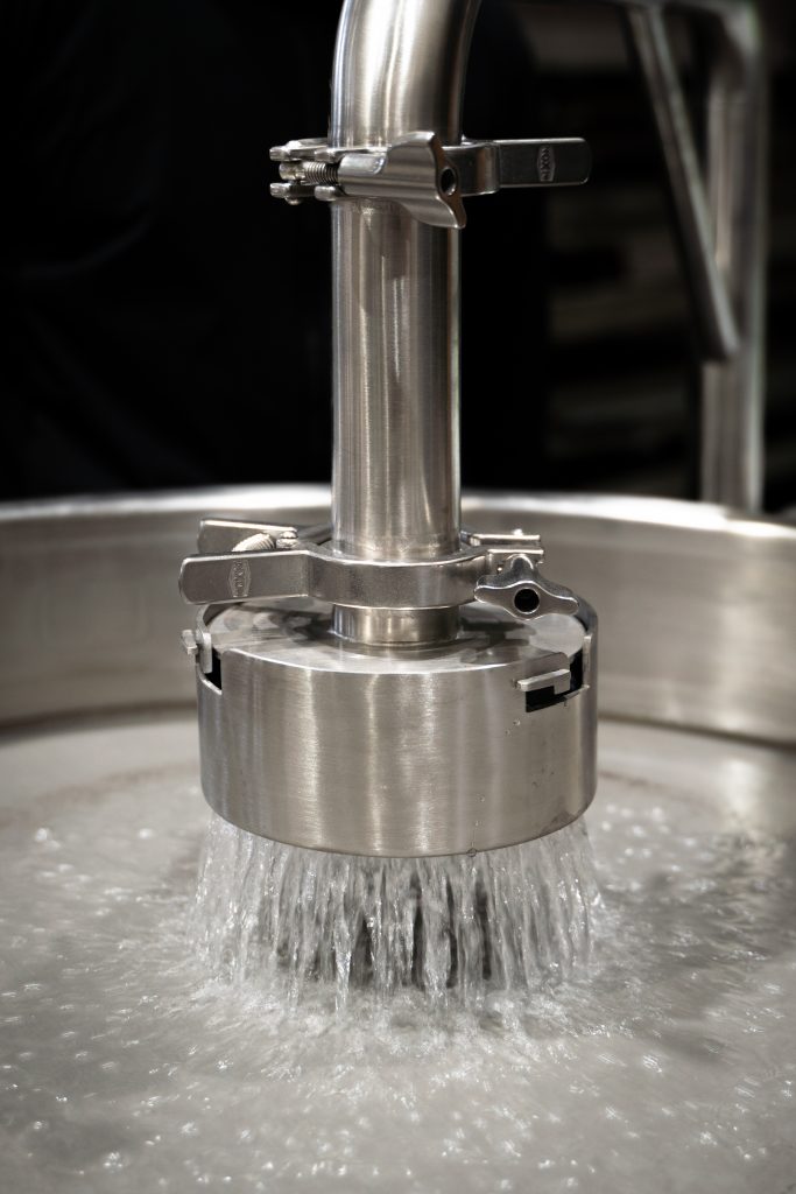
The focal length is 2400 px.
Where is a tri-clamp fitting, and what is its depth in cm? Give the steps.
Pixel: (427, 170)
Edges: (270, 185), (589, 166)
Size in the image = sqrt((589 - 270)^2 + (185 - 166)^2) = 320 px
Physical size ≈ 12.5 cm
Distance = focal length * physical size / size in the image = 2400 * 12.5 / 320 = 93.8 cm
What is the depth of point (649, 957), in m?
1.105
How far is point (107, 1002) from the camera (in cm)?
106.1
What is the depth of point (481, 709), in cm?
97.6
